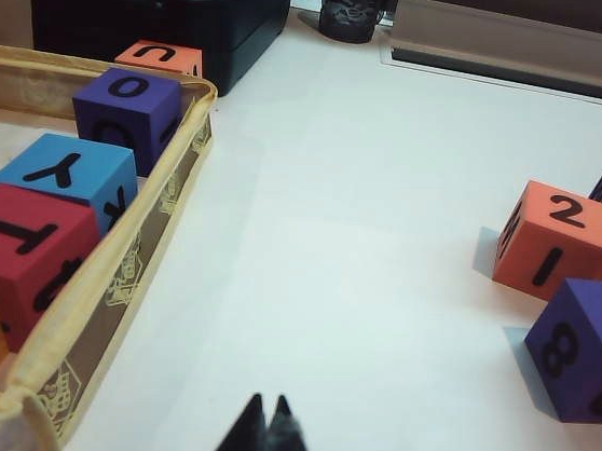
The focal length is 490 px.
Question: If I poke the orange block at 555,238 on its left side, will it slide toward the centre of the photo?
Answer: No

Question: If something struck the purple block at 588,341 on its left as seen in the photo, would the purple block at 588,341 move toward the middle or the edge of the frame?
Answer: The edge

Question: If I nudge the orange block at 555,238 horizontally to decrease its separation from the gripper, does it move right or left?
Answer: Left

Question: Suppose a half-photo thumbnail must include the purple block at 588,341. Which half, left or right, should it show?
Answer: Right

